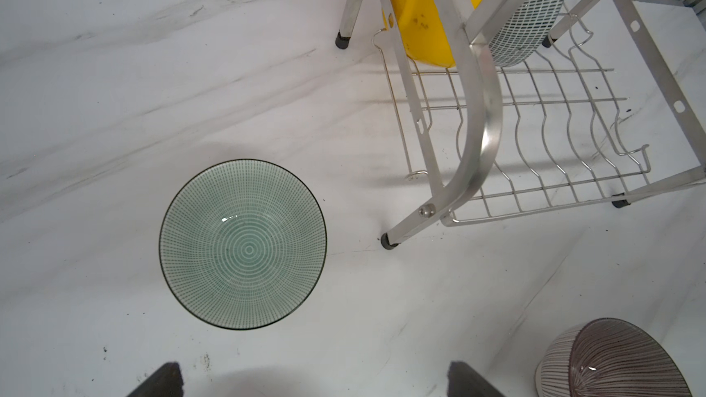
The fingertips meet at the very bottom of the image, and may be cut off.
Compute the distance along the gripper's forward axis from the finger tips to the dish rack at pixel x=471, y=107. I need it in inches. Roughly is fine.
approximately 4 in
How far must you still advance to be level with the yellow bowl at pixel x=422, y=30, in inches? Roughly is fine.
approximately 8 in
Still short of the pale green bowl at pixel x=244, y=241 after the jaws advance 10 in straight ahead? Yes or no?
no
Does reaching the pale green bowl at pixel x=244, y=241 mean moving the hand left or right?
left
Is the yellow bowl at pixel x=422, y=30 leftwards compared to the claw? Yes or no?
no
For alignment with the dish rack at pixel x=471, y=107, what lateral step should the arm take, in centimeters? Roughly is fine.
8 cm right
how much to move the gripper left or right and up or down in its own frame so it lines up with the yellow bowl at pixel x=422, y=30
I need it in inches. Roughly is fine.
4 in right, 5 in up
